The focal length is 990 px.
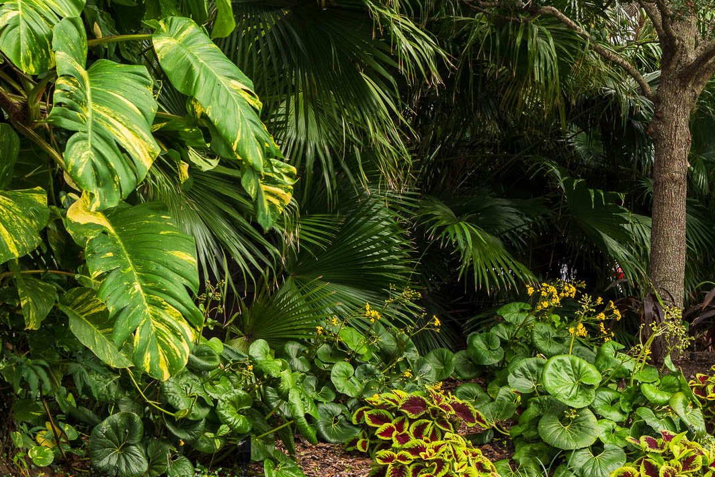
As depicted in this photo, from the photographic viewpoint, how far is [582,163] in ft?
27.8

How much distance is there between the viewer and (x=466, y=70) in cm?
765

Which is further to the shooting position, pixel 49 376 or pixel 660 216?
pixel 660 216

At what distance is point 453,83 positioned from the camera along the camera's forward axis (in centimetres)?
767

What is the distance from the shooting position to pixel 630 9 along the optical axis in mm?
13871

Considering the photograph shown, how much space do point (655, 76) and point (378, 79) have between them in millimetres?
3271

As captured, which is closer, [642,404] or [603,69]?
[642,404]

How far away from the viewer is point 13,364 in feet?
14.1

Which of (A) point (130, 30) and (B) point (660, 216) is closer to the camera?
(A) point (130, 30)

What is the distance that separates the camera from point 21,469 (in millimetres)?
4684

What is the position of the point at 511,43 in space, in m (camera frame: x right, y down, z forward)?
(1.10, -1.39, 7.07)

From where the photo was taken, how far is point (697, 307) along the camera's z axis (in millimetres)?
7250

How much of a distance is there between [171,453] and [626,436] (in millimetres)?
2491

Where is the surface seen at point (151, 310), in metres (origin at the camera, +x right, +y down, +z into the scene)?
(-0.69, 0.24, 3.34)

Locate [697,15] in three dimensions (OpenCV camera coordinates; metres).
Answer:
(2.40, -1.57, 6.88)

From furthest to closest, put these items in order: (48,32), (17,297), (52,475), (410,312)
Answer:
1. (410,312)
2. (52,475)
3. (17,297)
4. (48,32)

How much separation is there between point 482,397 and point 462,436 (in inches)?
12.0

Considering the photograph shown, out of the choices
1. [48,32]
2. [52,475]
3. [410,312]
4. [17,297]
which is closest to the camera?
[48,32]

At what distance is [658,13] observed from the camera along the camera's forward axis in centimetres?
752

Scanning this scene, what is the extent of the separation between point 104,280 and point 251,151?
2.27 feet

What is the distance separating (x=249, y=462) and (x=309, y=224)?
1669mm

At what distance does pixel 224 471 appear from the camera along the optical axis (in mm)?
5321

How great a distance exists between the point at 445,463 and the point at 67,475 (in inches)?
75.0
